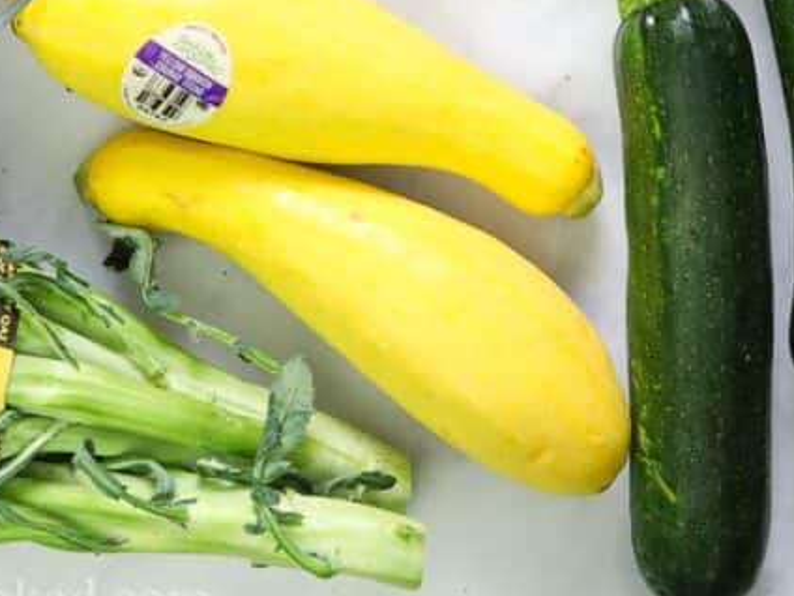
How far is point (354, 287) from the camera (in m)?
0.60
